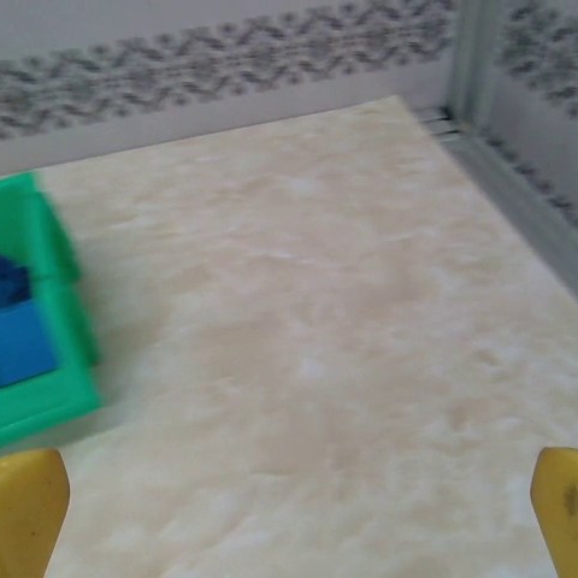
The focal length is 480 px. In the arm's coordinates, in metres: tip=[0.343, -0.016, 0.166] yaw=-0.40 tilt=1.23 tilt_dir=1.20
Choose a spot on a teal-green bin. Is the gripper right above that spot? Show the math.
Teal-green bin: pixel (21, 403)
Spot straight below the gripper: below the picture
Error right in the picture ≈ -0.157 m
Error up in the picture ≈ 0.094 m
Picture right, in the arm's axes = (cos(yaw), sin(yaw)) = (cos(-0.40), sin(-0.40)) = (0.921, -0.389)
Picture up, in the arm's axes = (-sin(yaw), cos(yaw)) = (0.389, 0.921)
Move = error right * picture right + error up * picture up = -0.157 * (0.921, -0.389) + 0.094 * (0.389, 0.921) = (-0.108, 0.148) m
New position = tip + move = (0.343, -0.016) + (-0.108, 0.148) = (0.235, 0.132) m
Length of the move = sqrt((-0.108)^2 + 0.148^2) = 0.183 m
Lined up (within 0.02 m)? 0.183 >= 0.02, so no
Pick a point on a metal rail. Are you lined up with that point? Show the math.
Metal rail: pixel (562, 229)
Spot straight below the gripper: below the picture
Error right in the picture ≈ 0.210 m
Error up in the picture ≈ 0.278 m
Picture right, in the arm's axes = (cos(yaw), sin(yaw)) = (cos(-0.40), sin(-0.40)) = (0.921, -0.389)
Picture up, in the arm's axes = (-sin(yaw), cos(yaw)) = (0.389, 0.921)
Move = error right * picture right + error up * picture up = 0.210 * (0.921, -0.389) + 0.278 * (0.389, 0.921) = (0.302, 0.174) m
New position = tip + move = (0.343, -0.016) + (0.302, 0.174) = (0.645, 0.158) m
Length of the move = sqrt(0.302^2 + 0.174^2) = 0.349 m
Lined up (within 0.02 m)? 0.349 >= 0.02, so no
